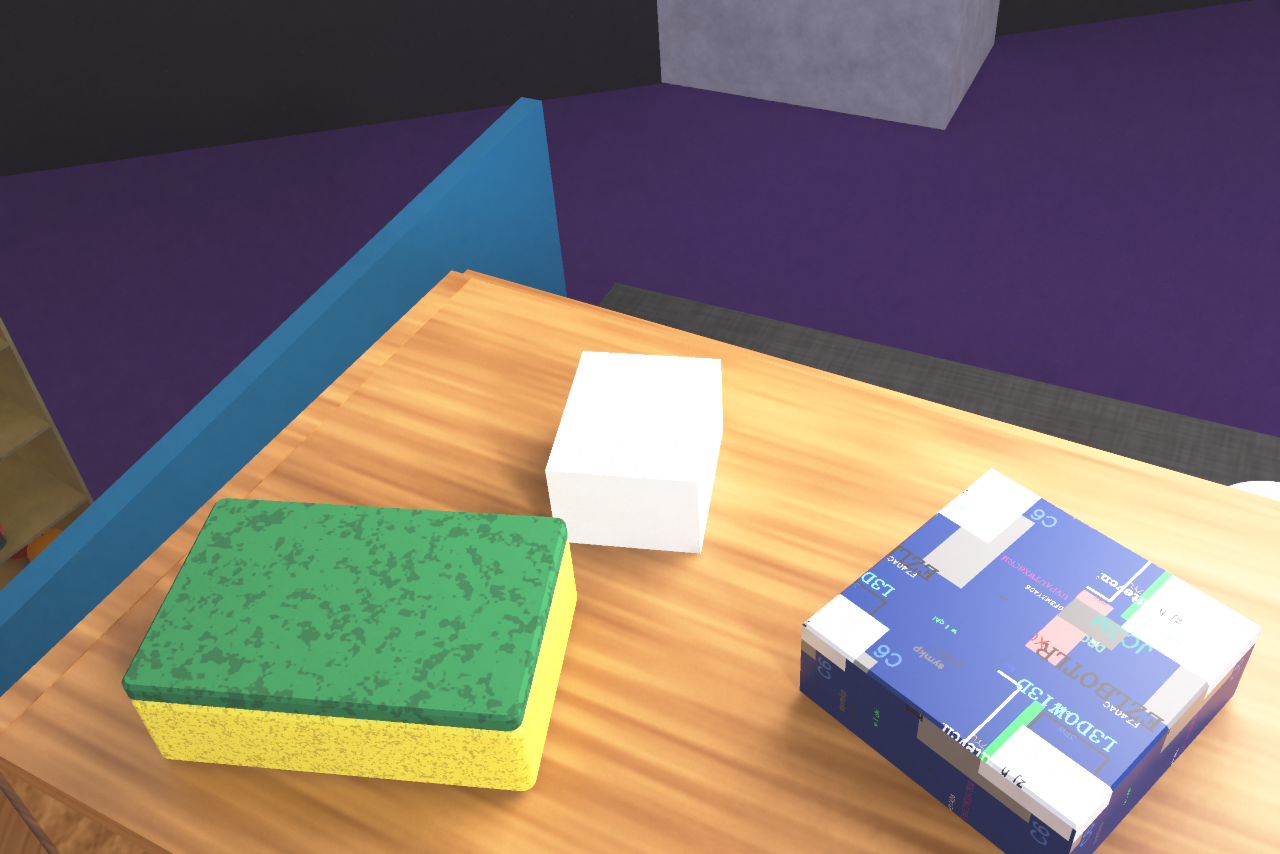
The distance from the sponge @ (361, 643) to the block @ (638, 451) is 94mm.
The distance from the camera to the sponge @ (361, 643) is 308mm.
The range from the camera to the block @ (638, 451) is 355mm.
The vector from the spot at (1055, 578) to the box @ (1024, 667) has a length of 29mm.
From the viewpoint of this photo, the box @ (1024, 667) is 295mm away.
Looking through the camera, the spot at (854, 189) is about 2917mm away.
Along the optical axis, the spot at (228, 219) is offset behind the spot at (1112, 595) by 2685mm.
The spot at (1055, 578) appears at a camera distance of 313mm.
